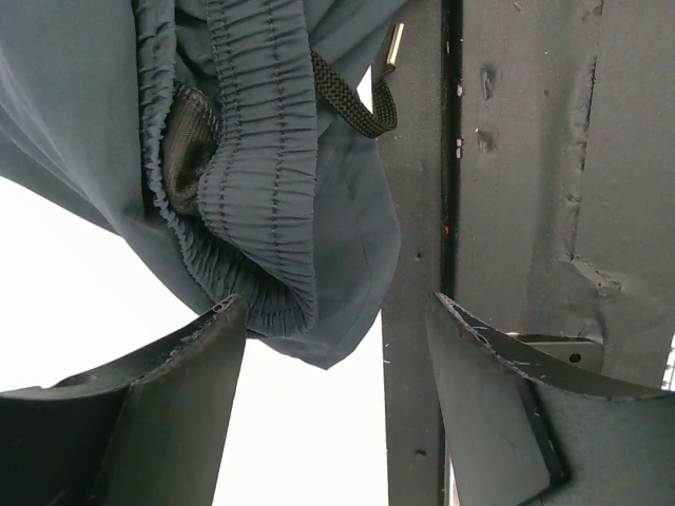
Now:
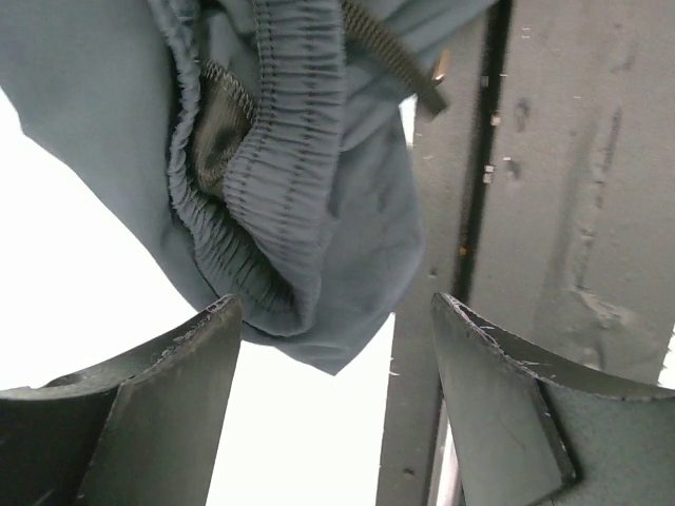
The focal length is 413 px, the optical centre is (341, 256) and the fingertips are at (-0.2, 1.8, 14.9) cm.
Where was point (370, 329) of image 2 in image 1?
[359, 319]
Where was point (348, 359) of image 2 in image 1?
[342, 354]
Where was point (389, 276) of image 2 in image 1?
[367, 263]
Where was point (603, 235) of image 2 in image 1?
[591, 199]
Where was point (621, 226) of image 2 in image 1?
[610, 187]
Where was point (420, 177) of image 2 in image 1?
[391, 159]
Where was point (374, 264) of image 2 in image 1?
[351, 252]
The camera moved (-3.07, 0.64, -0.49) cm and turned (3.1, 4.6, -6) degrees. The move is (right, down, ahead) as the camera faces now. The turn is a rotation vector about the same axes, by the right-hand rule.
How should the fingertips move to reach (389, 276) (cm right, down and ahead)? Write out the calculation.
Match in image 1: (367, 263)
Lens distortion: small
With the camera's turn undone = (367, 263) rotated by (-3.1, -4.6, 6) degrees = (332, 286)
Shift in x = 332 - 389 = -57 px
Pixels from centre = 332 - 341 = -9 px
Depth = (focal length × move right - pixels from centre × move ahead) / shift = (413 × (-3.07) - (-9) × (-0.49)) / (-57) = (-1267.91 - 4.41) / (-57) = -1272.32 / (-57) = 22.3 cm
Right of the camera = (x - centre x) × depth / focal length = (389 - 341) × 22.3 / 413 = 2.6 cm
Down from the camera = (y - centre y) × depth / focal length = (276 - 256) × 22.3 / 413 = 1.1 cm
From the fingertips = (right, down, depth) - fingertips = (2.6, 1.1, 22.3) - (-0.2, 1.8, 14.9) = (2.8, -0.7, 7.4) cm
Between the fingers? no
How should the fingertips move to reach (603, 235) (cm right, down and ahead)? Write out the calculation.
Match in image 1: (591, 199)
Lens distortion: small
With the camera's turn undone = (591, 199) rotated by (-3.1, -4.6, 6) degrees = (550, 247)
Shift in x = 550 - 603 = -53 px
Pixels from centre = 550 - 341 = 209 px
Depth = (focal length × move right - pixels from centre × move ahead) / shift = (413 × (-3.07) - 209 × (-0.49)) / (-53) = (-1267.91 - (-102.41)) / (-53) = -1165.5 / (-53) = 22.0 cm
Right of the camera ≈ 14.1 cm
Down from the camera ≈ -1.1 cm
From the fingertips = (right, down, depth) - fingertips = (14.1, -1.1, 22.0) - (-0.2, 1.8, 14.9) = (14.3, -2.9, 7.1) cm
Between the fingers? no
